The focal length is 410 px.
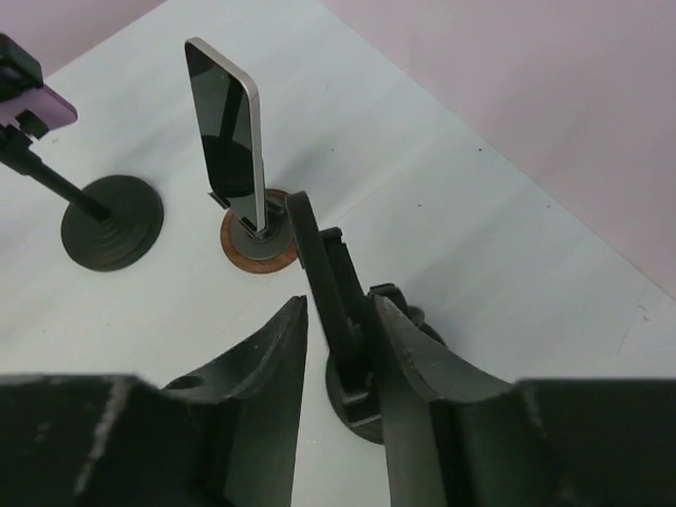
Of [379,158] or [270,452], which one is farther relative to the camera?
[379,158]

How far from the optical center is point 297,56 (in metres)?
0.50

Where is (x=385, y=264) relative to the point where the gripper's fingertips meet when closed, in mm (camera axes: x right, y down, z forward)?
(42, -9, 253)

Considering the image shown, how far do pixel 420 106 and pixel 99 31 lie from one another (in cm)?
47.3

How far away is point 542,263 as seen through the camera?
0.39 m

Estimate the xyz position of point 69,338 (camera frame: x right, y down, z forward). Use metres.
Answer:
(-0.277, 0.083, 0.413)

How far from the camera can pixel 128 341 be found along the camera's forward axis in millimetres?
405

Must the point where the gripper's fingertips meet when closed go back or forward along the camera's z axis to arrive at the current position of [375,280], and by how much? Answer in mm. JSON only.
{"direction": "forward", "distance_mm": 248}

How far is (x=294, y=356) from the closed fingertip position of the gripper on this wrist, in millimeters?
47

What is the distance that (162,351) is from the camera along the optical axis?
1.306 ft

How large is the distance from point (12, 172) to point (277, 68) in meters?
0.34

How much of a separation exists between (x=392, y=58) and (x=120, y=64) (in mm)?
351

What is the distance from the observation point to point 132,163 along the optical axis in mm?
477

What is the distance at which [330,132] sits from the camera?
46.1 cm

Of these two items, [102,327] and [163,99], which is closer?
[102,327]

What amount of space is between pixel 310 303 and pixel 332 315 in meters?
0.27

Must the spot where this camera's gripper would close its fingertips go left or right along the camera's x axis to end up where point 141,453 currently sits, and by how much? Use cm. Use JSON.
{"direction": "left", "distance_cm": 1.6}

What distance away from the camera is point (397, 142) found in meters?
0.45

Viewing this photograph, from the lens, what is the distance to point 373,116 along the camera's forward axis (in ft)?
1.52

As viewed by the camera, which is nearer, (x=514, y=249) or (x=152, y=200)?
(x=514, y=249)

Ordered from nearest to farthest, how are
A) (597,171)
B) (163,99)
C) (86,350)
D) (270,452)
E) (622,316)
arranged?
1. (270,452)
2. (597,171)
3. (622,316)
4. (86,350)
5. (163,99)

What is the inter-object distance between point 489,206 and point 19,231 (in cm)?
51.5

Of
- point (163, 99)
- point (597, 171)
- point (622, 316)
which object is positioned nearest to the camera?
point (597, 171)

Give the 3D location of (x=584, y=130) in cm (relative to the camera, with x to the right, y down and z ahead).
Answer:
(18.9, -9.9, 32.0)

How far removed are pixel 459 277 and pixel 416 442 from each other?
34.6cm

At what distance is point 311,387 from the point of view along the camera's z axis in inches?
14.64

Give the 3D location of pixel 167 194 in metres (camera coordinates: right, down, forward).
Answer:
(-0.195, -0.069, 0.457)
